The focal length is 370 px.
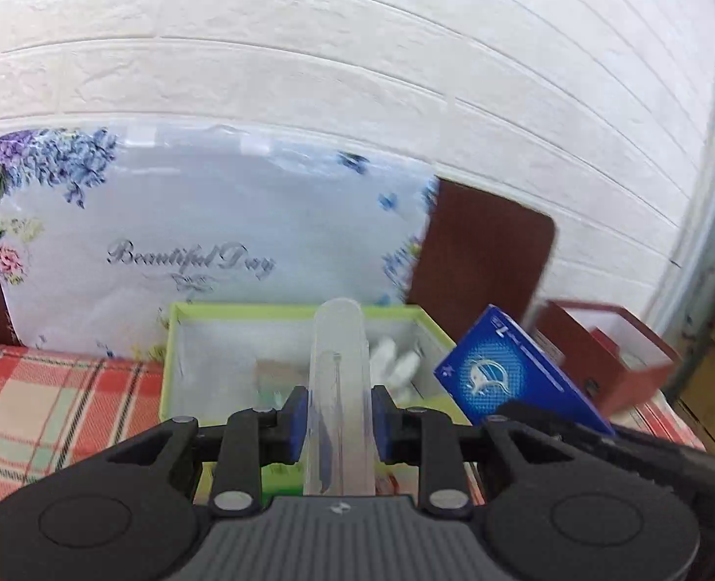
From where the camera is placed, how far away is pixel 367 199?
35.3 centimetres

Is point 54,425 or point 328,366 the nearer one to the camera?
point 328,366

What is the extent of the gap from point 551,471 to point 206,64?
366 millimetres

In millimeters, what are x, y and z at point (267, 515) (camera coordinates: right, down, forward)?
(-15, 39, 54)

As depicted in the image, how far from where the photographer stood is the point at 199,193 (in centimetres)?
30.3

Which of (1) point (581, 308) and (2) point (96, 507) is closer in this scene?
(2) point (96, 507)

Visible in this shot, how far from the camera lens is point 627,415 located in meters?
0.47

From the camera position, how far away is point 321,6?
0.27 meters

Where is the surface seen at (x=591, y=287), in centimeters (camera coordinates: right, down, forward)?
(42.6, -1.0, 56.4)

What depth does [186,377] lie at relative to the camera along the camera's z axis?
1.072ft

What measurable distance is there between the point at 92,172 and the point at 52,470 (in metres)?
0.27

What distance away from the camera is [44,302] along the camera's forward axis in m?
0.29

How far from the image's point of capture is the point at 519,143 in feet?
1.28

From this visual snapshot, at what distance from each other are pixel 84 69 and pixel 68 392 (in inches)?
12.86

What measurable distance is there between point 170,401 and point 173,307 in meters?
0.12

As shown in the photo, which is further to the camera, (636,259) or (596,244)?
(636,259)

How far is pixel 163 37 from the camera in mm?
239

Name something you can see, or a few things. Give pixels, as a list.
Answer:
- open lime-green cardboard box (183, 366)
